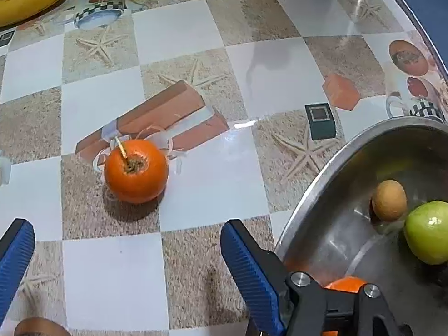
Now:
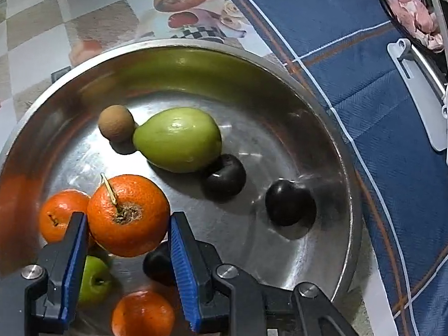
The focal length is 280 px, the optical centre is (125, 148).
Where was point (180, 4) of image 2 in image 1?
[411, 66]
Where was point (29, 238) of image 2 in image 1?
hidden
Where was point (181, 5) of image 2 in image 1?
[412, 68]
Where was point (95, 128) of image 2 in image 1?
[363, 198]
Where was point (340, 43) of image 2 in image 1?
out of view
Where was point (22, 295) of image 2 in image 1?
on the gripper
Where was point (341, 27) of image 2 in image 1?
out of view
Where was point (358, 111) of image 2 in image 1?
out of view
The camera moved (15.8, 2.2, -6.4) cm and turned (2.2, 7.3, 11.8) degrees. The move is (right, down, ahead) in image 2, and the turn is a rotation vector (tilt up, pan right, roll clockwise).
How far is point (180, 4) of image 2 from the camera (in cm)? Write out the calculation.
Match in image 1: (411, 66)
Lens distortion: too large to triangulate
Estimated depth ≈ 23.2 cm
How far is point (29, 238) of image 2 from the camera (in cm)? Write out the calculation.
Match in image 1: hidden, so can't triangulate
Estimated depth ≈ 18.5 cm
